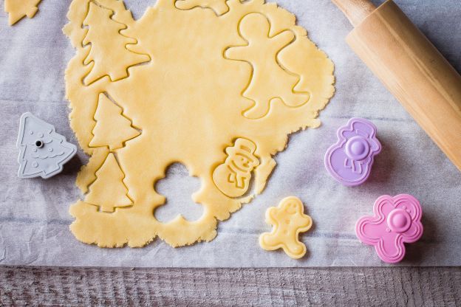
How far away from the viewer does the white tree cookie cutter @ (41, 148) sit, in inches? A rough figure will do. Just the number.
28

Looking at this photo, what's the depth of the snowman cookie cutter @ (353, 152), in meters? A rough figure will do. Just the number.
0.70

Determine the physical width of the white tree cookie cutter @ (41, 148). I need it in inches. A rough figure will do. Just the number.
2

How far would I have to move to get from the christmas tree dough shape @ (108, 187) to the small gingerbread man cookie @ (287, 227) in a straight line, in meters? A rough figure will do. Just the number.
0.16

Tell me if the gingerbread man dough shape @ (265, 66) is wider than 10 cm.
no

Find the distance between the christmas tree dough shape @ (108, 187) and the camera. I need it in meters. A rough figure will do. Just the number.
0.71

